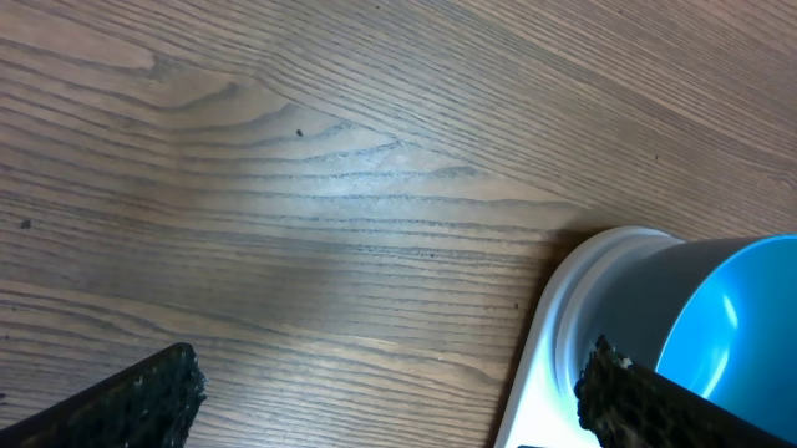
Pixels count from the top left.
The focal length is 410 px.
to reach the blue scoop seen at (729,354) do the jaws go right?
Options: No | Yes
Yes
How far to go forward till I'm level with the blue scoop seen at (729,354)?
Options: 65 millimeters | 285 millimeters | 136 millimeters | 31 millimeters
136 millimeters
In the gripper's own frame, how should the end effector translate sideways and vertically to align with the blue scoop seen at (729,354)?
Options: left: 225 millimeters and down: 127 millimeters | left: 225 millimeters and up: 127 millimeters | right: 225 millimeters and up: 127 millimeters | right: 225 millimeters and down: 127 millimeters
right: 225 millimeters and down: 127 millimeters
